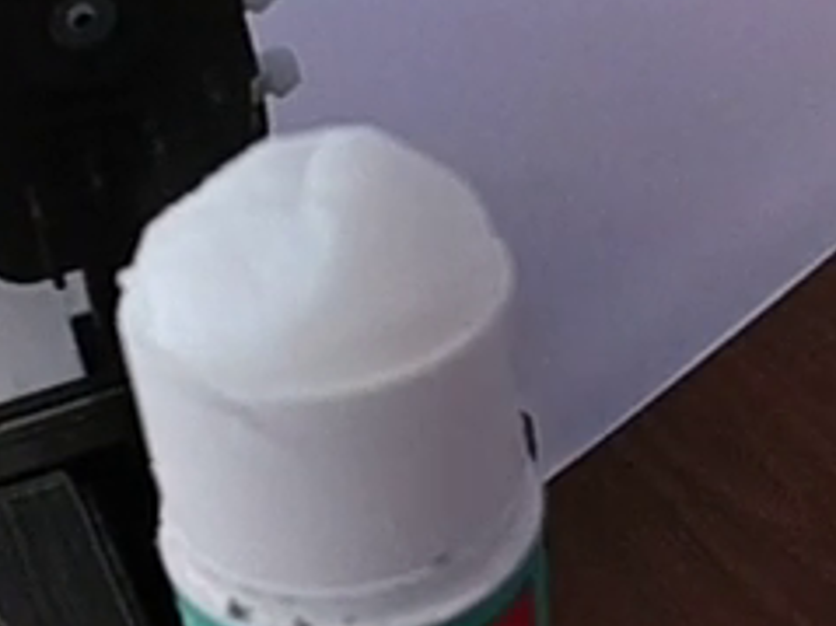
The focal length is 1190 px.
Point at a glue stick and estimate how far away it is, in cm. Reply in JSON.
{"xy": [320, 295], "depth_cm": 5.6}
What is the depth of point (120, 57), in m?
0.124
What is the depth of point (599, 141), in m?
0.710
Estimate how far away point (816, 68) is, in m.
0.741
